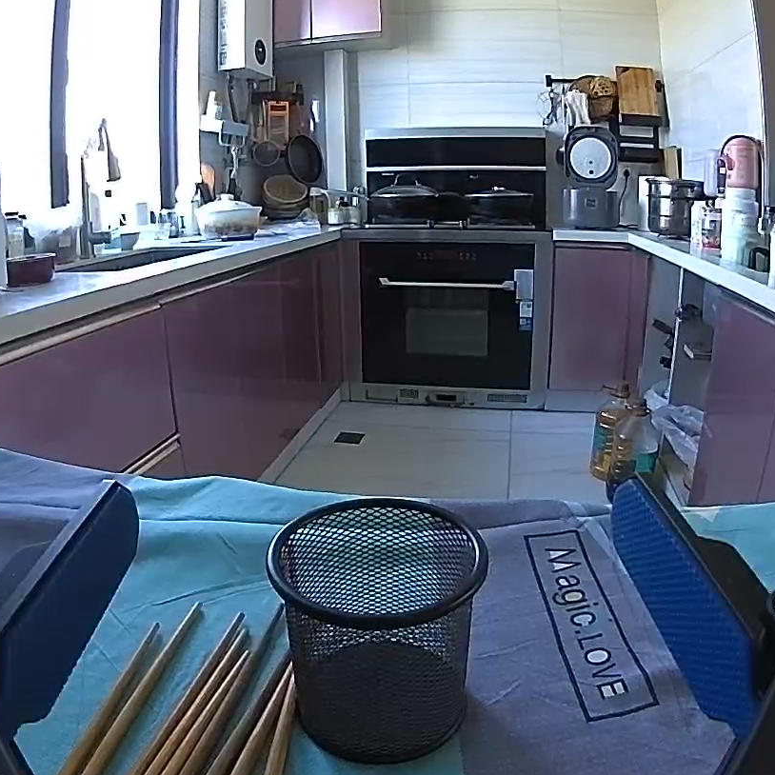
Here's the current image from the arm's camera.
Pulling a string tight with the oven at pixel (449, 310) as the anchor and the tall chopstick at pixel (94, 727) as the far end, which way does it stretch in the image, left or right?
left
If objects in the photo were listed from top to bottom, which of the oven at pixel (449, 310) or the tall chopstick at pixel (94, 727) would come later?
the tall chopstick
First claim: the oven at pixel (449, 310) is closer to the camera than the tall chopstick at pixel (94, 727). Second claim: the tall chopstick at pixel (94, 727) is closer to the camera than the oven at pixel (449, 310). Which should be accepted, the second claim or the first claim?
the second claim
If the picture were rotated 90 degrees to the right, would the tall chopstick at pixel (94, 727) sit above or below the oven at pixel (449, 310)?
above
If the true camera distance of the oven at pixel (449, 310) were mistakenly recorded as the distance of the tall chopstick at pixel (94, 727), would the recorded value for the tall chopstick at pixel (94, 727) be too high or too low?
too high
